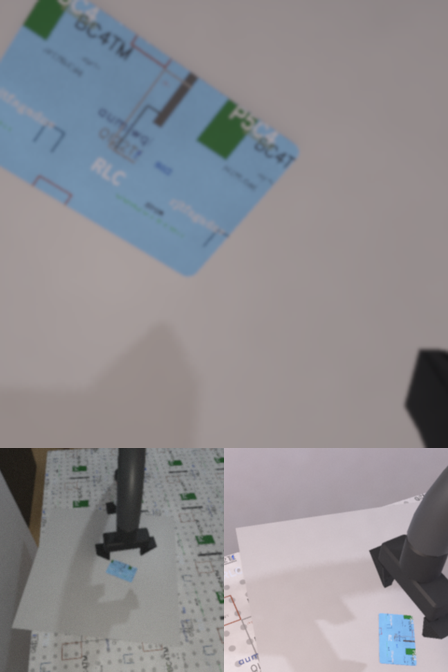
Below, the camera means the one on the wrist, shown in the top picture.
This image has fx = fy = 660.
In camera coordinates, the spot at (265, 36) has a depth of 18.1 centimeters.
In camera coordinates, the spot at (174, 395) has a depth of 23.7 centimeters.
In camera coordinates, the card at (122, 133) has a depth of 18.7 centimeters.
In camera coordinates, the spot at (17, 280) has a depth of 20.6 centimeters.
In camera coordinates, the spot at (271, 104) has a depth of 19.1 centimeters.
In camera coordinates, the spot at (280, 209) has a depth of 20.7 centimeters.
